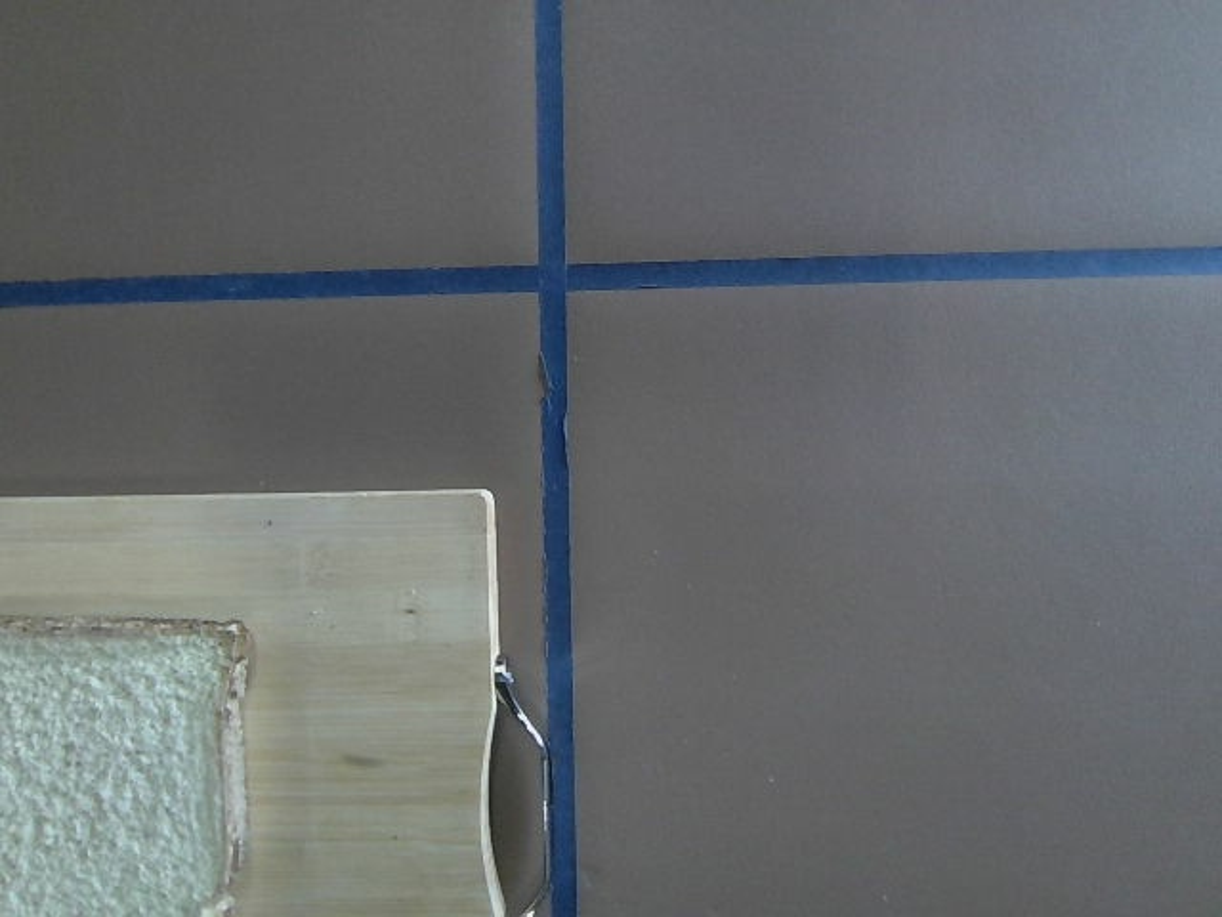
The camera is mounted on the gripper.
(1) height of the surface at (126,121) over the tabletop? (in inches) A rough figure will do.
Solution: About 0 in
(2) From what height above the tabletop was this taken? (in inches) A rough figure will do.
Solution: About 13 in
